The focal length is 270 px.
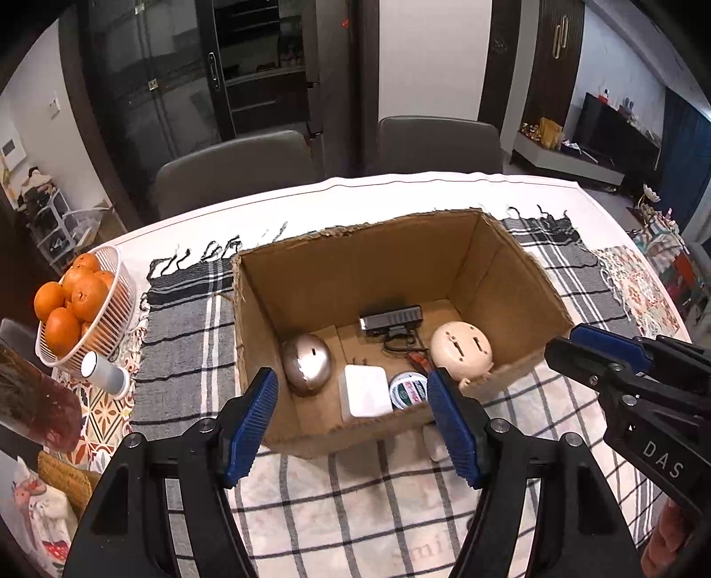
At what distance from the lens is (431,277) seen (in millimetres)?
299

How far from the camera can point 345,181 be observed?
0.54 m

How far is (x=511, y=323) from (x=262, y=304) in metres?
0.24

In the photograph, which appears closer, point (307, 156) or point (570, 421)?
point (570, 421)

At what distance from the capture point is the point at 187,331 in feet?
1.09

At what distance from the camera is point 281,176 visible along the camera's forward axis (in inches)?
20.74

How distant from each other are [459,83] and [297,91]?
6.975 feet

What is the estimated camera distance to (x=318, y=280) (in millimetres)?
251

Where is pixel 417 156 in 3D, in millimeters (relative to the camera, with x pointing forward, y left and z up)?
(584, -159, 354)

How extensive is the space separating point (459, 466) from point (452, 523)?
22.5 centimetres

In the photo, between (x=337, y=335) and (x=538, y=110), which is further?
(x=538, y=110)

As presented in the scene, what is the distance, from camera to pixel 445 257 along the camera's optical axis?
0.28m

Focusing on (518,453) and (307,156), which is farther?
(307,156)

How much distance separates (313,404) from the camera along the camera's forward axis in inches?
10.67

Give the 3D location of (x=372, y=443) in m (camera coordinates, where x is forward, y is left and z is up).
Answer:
(0.255, -0.020, -0.145)

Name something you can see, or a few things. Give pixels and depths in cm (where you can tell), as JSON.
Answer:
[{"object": "white cylinder", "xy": [105, 374]}, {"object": "open cardboard box", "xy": [502, 267], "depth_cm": 23.1}, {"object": "round tin", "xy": [407, 391], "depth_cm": 26.1}, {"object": "white charger", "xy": [365, 396], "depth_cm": 24.7}, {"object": "brown wooden comb", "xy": [420, 360], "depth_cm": 28.6}]

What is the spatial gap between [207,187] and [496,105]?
3.12 m

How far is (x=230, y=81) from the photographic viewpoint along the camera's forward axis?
78.77 inches
